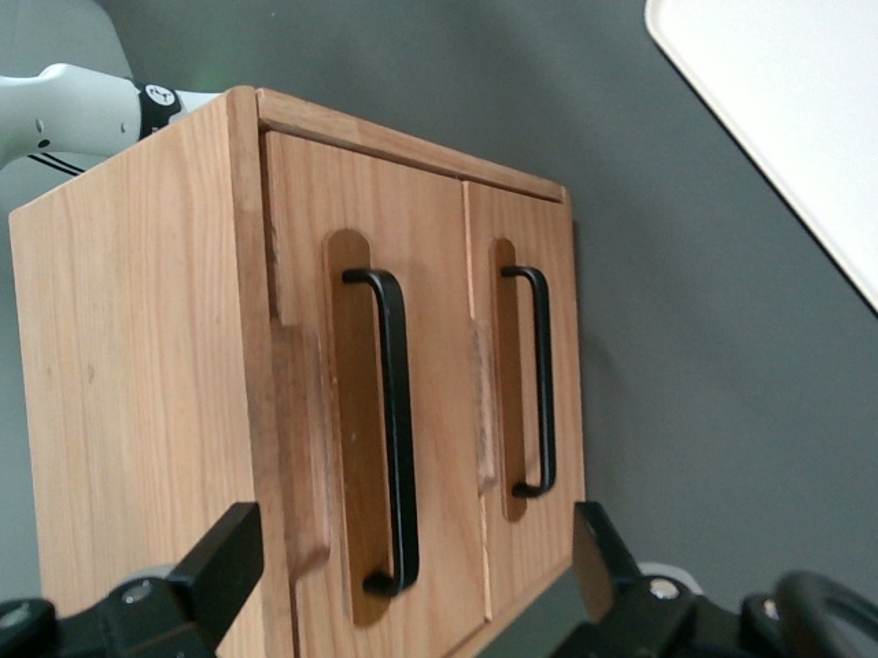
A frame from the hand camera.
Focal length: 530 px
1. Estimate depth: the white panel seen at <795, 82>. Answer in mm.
376
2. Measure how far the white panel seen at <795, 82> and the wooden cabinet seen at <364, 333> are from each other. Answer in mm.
359
